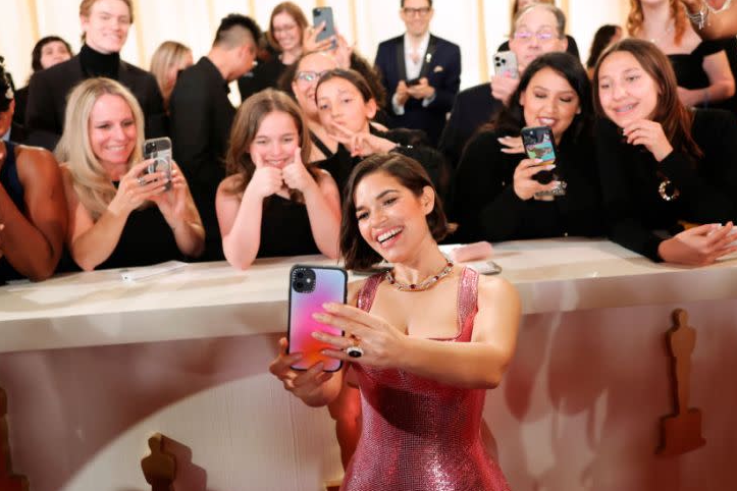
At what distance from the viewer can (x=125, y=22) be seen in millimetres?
3337

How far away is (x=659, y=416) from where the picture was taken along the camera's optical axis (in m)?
2.11

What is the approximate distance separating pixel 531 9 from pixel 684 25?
924 mm

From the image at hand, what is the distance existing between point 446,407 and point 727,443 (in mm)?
1048

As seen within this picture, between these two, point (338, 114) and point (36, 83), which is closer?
point (338, 114)

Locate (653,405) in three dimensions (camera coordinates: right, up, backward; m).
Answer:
(0.74, -0.42, -2.10)

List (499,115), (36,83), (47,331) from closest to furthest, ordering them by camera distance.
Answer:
(47,331) < (499,115) < (36,83)

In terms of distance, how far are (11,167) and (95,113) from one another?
285 millimetres

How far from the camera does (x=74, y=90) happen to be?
7.91 ft

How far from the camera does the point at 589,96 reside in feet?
7.72

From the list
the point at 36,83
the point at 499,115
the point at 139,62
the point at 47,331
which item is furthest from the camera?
the point at 139,62

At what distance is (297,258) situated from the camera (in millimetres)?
2356

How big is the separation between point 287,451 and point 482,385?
2.92 feet

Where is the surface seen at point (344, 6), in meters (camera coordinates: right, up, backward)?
(-0.17, 1.68, -5.68)

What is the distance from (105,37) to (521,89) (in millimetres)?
1788

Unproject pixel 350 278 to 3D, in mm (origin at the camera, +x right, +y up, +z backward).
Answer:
(-46, -84, -2070)

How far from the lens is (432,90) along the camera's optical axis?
4.41m

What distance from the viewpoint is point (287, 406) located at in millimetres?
2089

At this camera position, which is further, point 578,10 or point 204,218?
point 578,10

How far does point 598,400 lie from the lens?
2095 mm

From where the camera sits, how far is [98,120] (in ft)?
7.73

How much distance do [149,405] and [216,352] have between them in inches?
8.6

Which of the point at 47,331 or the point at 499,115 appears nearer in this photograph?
the point at 47,331
